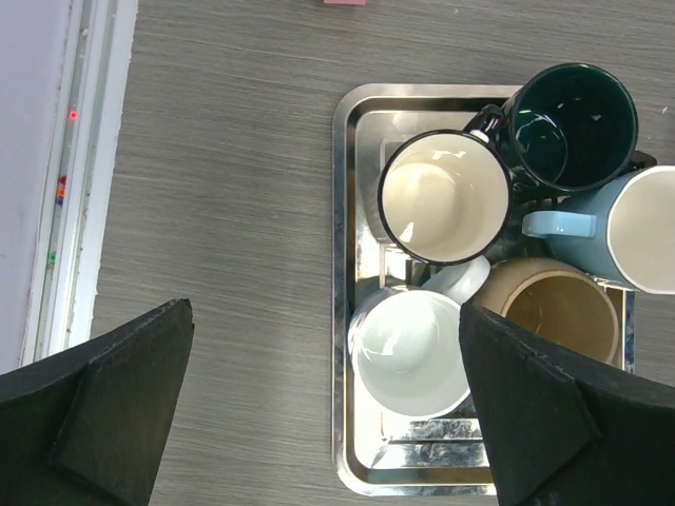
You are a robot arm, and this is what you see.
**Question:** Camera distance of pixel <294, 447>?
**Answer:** Around 39.4 centimetres

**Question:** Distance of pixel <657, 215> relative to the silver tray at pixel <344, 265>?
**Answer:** Around 23.0 centimetres

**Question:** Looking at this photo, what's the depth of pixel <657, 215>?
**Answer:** Around 31.1 centimetres

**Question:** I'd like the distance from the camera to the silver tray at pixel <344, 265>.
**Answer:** Around 39.1 centimetres

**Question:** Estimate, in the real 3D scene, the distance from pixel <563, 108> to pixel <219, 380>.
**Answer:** Around 36.0 centimetres

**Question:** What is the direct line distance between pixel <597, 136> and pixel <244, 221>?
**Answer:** Around 28.7 centimetres

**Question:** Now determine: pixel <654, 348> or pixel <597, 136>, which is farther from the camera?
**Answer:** Pixel <654, 348>

